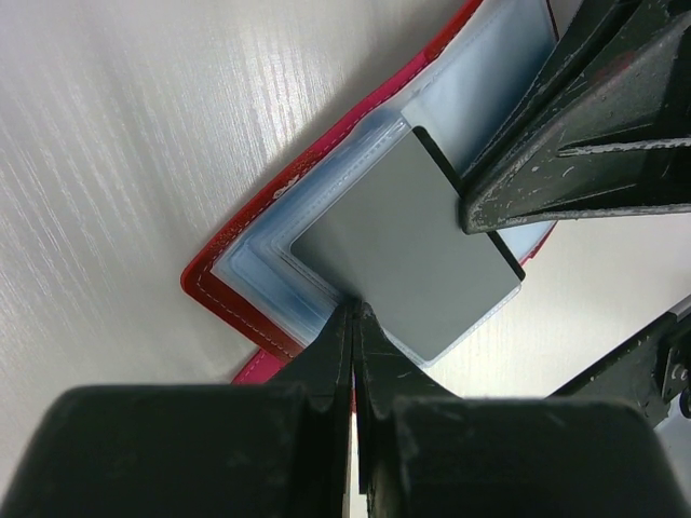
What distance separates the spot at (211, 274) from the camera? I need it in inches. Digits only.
5.1

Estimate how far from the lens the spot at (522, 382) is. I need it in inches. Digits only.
9.7

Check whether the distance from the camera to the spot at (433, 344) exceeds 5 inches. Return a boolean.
True

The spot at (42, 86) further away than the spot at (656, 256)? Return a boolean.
False

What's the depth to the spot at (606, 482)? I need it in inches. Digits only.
1.2

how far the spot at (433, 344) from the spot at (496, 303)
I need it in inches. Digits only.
1.2

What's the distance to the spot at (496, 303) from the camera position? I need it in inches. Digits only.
6.9

